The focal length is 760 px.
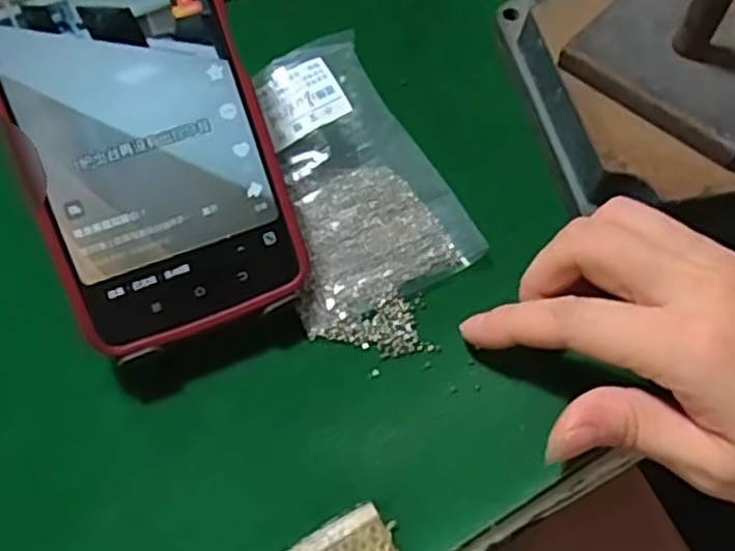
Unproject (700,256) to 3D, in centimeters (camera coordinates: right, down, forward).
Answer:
(11.0, -0.6, 25.2)

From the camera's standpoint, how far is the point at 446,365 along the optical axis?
28.5 cm

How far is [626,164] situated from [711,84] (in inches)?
2.06

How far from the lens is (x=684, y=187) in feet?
0.959

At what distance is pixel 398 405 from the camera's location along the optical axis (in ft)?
0.913

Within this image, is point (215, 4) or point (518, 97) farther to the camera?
point (518, 97)

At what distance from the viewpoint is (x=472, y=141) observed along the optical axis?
1.121 ft

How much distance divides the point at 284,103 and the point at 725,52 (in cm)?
18.3

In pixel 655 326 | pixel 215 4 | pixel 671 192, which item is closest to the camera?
pixel 655 326

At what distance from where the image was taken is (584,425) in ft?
0.780

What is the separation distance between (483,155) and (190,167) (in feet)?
0.446

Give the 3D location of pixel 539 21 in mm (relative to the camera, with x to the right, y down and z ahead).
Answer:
(76, -112, 337)

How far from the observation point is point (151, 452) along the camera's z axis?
0.266 m

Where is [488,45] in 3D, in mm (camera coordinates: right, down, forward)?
(58, -111, 367)

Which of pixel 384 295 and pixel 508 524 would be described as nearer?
pixel 508 524

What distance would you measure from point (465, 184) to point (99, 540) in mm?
198

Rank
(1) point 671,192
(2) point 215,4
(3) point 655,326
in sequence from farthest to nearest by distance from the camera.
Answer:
(1) point 671,192 → (2) point 215,4 → (3) point 655,326

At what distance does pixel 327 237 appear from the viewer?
0.985ft

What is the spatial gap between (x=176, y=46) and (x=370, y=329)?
122 millimetres

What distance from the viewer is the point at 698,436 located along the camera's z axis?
23.6cm

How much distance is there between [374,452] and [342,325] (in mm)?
49

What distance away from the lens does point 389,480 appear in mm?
264

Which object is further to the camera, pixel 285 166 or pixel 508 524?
pixel 285 166
